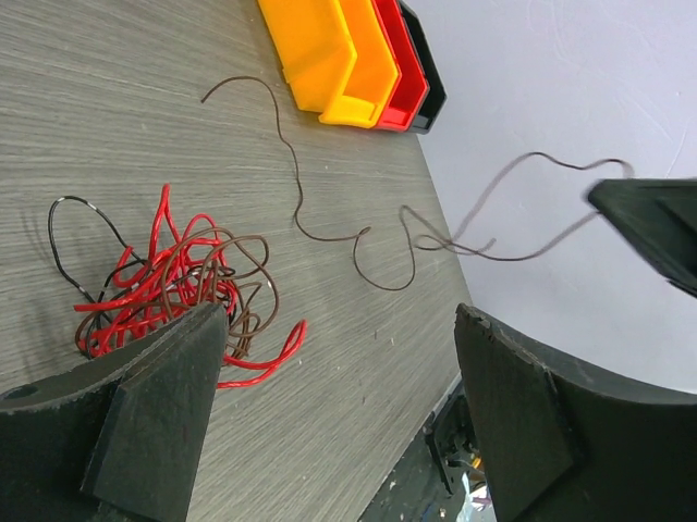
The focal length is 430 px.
From the fingertips, the distance to the yellow bin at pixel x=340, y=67 comes to 30.7 cm.
